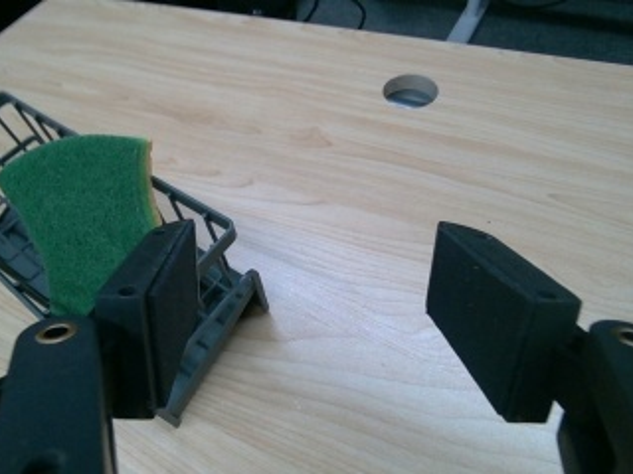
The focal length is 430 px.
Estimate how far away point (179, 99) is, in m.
0.439
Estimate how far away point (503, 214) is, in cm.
31.0
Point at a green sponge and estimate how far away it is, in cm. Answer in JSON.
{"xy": [76, 184], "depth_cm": 21.1}
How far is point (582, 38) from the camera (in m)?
1.284
